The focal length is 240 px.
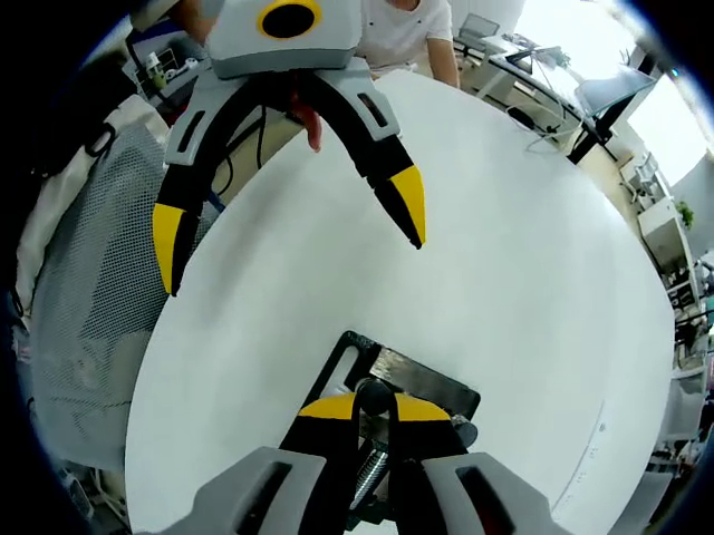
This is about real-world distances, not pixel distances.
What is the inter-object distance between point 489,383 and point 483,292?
0.090 metres

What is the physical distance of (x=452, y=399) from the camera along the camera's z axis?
0.144 metres

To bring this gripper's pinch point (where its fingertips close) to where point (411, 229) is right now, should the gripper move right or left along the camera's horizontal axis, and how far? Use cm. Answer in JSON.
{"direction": "right", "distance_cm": 2.1}

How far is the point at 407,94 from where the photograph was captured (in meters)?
0.314

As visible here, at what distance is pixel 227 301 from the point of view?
19.4 cm

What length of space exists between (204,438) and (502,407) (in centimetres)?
29.5

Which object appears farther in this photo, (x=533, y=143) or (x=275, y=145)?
(x=275, y=145)

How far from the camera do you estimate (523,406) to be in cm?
18.4

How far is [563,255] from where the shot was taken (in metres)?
0.242

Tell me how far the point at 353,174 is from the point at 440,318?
0.582 ft

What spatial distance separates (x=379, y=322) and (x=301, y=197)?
150 millimetres

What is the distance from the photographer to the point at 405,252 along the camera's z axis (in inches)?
8.69

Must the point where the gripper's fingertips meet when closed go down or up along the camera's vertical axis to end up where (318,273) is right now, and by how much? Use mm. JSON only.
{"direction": "up", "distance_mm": 70}

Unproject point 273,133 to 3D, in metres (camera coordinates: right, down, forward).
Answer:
(-0.578, -0.921, 1.156)

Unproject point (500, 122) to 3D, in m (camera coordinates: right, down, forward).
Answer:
(0.252, -0.308, 0.321)

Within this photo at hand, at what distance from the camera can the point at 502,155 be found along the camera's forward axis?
0.935ft

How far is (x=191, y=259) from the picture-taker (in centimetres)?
20.2

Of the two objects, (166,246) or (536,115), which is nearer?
(166,246)

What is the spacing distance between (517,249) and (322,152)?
25.8 centimetres

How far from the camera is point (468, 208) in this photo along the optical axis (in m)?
0.244

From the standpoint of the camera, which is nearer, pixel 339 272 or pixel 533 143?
pixel 339 272

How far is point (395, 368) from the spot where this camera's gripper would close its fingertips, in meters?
0.027

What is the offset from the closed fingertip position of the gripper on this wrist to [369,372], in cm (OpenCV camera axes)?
(-0.3, -0.4, 2.0)

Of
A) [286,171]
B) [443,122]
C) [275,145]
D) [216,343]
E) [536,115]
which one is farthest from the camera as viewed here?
[536,115]

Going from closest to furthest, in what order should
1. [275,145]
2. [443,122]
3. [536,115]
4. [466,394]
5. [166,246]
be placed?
1. [166,246]
2. [466,394]
3. [443,122]
4. [275,145]
5. [536,115]

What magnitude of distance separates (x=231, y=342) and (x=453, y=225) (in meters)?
0.248

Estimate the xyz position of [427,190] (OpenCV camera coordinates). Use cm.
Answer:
(6.7, -10.5, 24.6)
